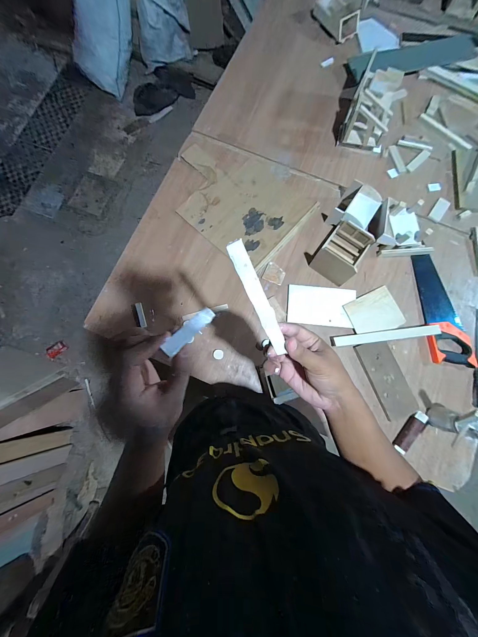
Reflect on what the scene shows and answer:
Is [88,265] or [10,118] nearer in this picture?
[88,265]

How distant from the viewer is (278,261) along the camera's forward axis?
749 millimetres

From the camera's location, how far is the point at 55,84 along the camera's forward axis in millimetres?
1764

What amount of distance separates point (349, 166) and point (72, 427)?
1.775 metres

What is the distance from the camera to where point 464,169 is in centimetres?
78.3

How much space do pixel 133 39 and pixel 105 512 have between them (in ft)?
8.553

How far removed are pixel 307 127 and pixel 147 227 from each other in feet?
2.253

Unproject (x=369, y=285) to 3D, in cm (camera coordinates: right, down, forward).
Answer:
(42.0, -10.8, 74.2)

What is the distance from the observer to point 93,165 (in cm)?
161.1

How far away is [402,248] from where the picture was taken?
72.3cm

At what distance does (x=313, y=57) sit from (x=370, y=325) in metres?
1.041

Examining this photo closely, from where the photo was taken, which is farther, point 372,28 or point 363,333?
point 372,28

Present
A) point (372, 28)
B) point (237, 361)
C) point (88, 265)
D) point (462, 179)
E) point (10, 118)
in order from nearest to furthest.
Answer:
point (237, 361)
point (462, 179)
point (372, 28)
point (88, 265)
point (10, 118)

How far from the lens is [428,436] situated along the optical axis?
0.670 m

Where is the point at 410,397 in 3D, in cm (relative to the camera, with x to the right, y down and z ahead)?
(49.6, 22.9, 67.0)

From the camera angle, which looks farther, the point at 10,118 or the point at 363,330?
the point at 10,118

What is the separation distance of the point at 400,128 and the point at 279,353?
1036 millimetres

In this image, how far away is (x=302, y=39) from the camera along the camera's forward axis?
88.6 cm

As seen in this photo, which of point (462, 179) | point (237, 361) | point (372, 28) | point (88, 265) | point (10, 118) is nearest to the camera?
point (237, 361)

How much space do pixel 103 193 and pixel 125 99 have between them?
751 millimetres

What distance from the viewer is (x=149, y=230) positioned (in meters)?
0.764

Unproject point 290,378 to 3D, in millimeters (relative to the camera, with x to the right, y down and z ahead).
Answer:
(74, 86, 332)

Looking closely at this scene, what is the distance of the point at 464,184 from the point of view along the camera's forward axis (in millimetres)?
775
